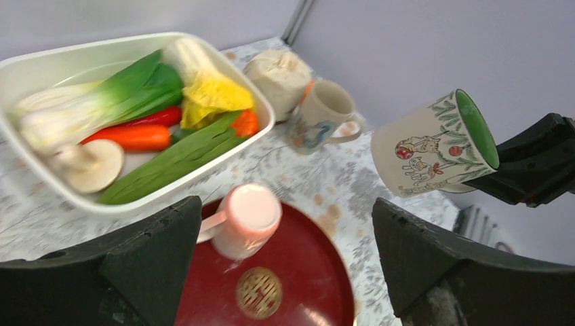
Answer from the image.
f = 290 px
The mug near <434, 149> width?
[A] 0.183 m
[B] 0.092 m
[B]
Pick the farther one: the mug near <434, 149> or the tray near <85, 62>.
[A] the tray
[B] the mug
[A]
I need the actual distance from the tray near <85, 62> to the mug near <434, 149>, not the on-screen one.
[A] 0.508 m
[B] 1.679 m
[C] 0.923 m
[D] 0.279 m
[A]
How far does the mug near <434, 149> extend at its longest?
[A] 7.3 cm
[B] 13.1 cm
[B]
